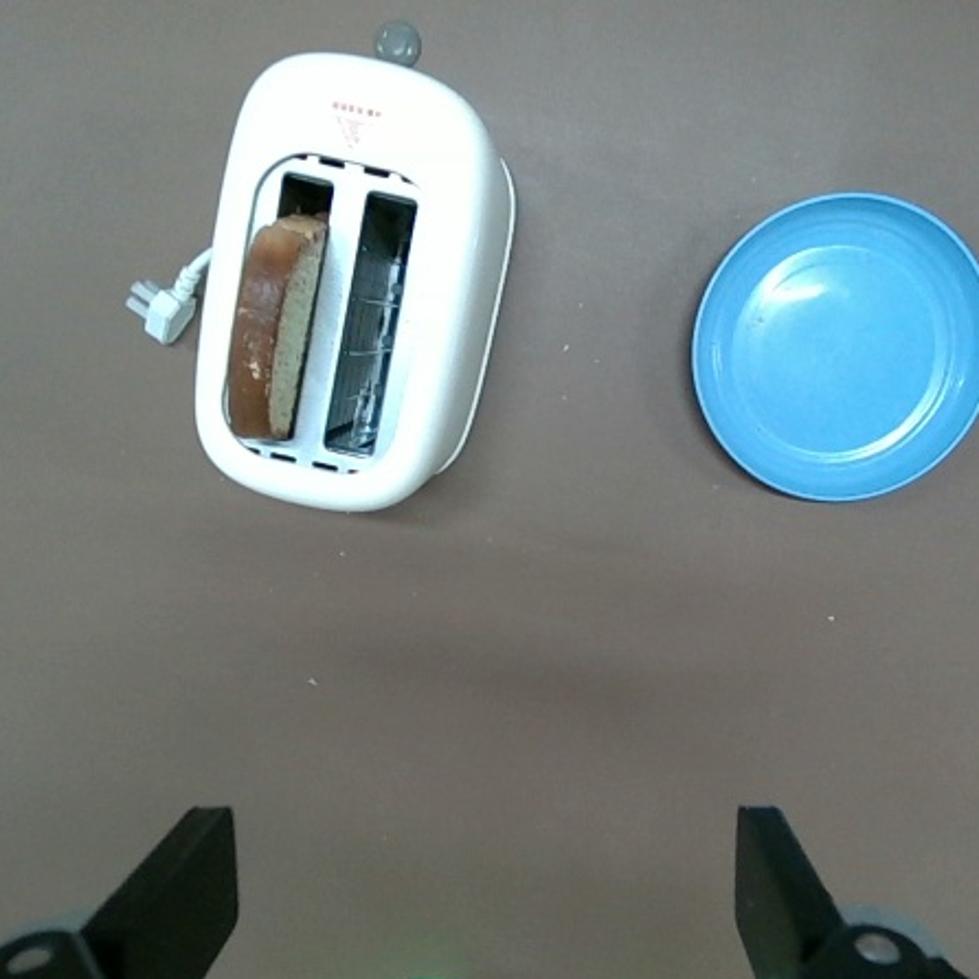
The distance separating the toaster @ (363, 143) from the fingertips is 13.3 in.
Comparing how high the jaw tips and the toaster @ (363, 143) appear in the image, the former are lower.
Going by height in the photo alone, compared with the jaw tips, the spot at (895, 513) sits higher.
